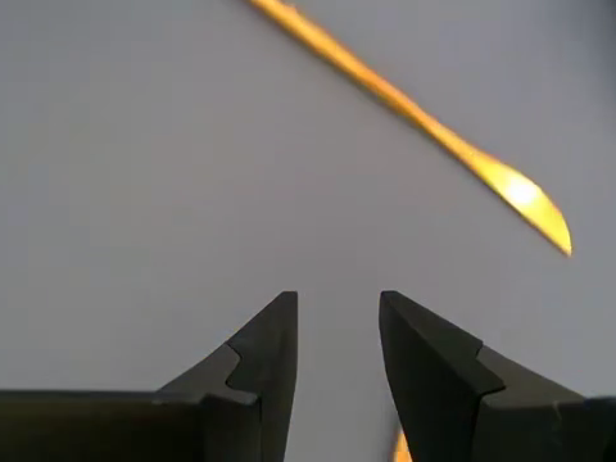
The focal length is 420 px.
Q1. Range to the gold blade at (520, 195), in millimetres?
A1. 182

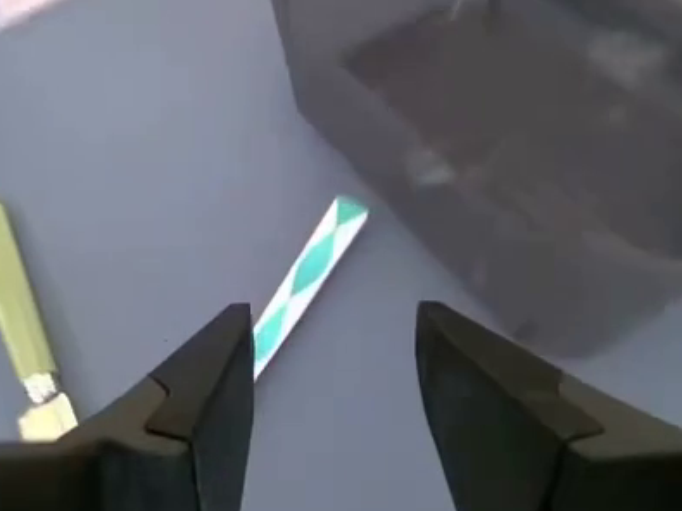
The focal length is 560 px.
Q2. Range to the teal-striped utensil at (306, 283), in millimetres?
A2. 208

